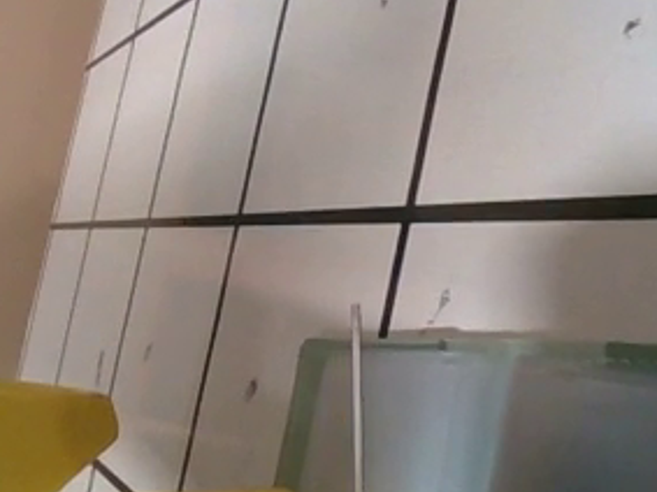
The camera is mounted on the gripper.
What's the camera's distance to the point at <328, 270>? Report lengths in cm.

23.0 cm.

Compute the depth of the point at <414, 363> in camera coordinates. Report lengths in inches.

7.1 in.

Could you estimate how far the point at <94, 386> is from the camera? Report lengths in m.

0.397 m.

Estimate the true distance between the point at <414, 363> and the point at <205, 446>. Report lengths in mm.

114 mm.

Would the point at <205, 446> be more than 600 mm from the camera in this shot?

No.

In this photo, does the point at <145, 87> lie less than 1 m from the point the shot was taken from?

Yes.

